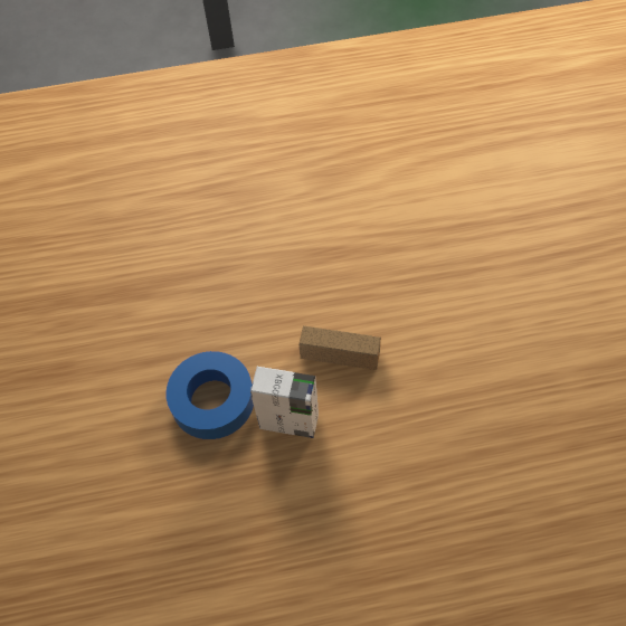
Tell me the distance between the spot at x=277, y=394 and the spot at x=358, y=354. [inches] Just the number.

3

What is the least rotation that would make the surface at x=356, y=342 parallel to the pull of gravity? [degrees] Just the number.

90

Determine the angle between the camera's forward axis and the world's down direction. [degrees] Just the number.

31

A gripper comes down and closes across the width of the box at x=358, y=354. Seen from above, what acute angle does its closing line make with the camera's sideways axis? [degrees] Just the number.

75

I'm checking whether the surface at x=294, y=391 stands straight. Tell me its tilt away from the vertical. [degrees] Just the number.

88

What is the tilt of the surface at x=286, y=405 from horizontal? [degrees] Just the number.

90

